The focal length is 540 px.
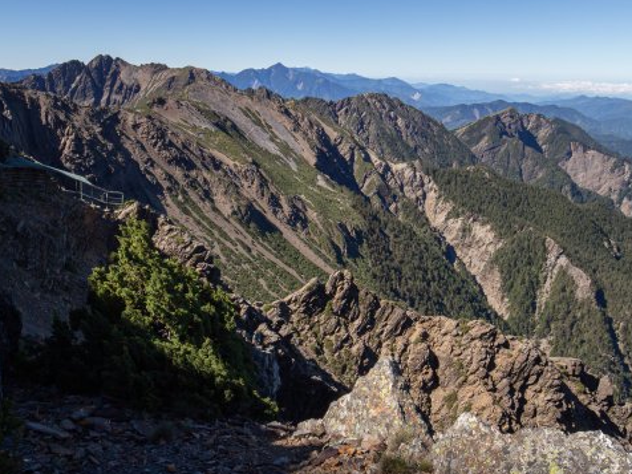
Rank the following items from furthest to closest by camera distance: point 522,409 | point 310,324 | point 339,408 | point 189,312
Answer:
point 310,324 > point 522,409 > point 189,312 > point 339,408

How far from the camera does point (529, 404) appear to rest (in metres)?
61.5

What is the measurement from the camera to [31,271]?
112ft

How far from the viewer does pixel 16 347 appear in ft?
65.7

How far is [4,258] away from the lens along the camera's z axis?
107 ft

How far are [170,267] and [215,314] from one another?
525 centimetres

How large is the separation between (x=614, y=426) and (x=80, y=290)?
61.8 meters

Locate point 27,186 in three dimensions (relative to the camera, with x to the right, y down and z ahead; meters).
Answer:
(-20.81, -3.63, 38.06)

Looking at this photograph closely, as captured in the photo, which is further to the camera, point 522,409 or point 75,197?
point 522,409

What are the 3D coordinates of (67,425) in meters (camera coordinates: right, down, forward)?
(-7.50, 5.68, 15.83)

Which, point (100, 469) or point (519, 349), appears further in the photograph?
point (519, 349)

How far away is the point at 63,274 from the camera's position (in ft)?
119

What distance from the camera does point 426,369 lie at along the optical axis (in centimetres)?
6480

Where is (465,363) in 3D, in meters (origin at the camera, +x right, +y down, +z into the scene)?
(17.61, 14.95, 64.61)

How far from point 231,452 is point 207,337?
1182cm

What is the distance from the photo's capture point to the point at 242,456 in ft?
52.4

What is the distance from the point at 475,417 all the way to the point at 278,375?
26776mm

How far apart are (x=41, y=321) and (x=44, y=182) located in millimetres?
13397

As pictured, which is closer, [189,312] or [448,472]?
[448,472]

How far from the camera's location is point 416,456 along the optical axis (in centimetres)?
1420

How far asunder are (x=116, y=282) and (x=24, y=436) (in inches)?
541

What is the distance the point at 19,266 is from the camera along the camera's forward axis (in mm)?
33266

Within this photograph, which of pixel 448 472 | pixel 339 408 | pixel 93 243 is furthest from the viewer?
pixel 93 243
